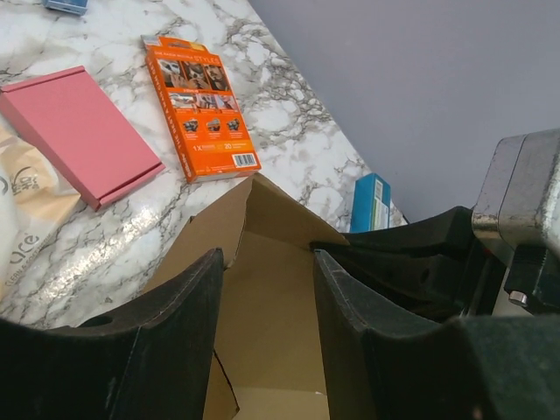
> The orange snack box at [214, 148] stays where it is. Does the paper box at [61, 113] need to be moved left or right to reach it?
Right
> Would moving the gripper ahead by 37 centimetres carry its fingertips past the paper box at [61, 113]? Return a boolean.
True
